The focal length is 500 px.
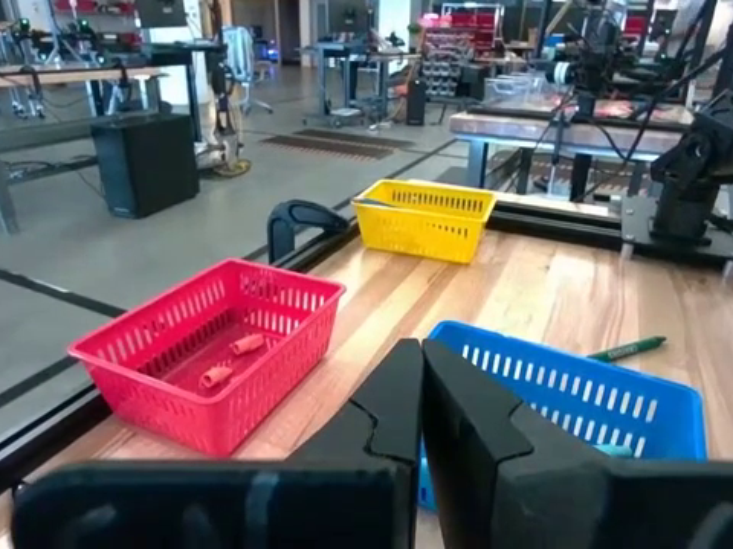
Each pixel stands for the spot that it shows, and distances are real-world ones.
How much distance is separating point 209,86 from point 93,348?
12.803 ft

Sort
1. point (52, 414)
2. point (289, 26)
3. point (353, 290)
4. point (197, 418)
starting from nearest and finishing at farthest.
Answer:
1. point (197, 418)
2. point (52, 414)
3. point (353, 290)
4. point (289, 26)

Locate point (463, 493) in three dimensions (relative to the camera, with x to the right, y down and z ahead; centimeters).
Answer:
(1.4, 3.2, 7.1)

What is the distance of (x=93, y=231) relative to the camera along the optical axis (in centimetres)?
288.8

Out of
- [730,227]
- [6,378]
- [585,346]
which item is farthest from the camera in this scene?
[6,378]

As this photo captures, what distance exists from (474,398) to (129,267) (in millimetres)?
2656

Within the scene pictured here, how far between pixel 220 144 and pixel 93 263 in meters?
1.65

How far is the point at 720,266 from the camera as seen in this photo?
0.53 m

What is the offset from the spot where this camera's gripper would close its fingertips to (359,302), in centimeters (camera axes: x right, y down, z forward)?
(-2.0, 0.6, 35.4)

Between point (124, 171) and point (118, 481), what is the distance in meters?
3.28

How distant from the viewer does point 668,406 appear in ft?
0.87

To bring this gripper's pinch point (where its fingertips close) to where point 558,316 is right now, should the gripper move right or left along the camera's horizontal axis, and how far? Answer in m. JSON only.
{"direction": "right", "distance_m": 0.160}

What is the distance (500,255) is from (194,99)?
3.63m

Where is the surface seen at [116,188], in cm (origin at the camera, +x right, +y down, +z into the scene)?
(-150.6, -52.1, 302.7)

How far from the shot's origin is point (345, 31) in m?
4.83

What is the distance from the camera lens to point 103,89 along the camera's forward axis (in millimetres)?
3568

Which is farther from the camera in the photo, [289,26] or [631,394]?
[289,26]

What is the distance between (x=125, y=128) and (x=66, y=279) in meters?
1.01

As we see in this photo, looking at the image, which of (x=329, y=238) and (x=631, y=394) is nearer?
(x=631, y=394)

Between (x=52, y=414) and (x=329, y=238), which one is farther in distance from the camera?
(x=329, y=238)

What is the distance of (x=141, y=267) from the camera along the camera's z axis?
2.46 metres

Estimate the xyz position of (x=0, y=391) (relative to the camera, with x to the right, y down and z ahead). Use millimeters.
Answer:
(-1183, 379, 1620)

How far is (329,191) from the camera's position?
3586 mm

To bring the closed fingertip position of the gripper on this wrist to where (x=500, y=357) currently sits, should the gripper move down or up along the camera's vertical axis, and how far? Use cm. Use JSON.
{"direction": "down", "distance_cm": 3.3}

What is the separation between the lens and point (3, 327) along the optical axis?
196.7 cm

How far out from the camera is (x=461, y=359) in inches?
3.60

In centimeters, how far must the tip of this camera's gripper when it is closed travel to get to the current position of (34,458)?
27.8
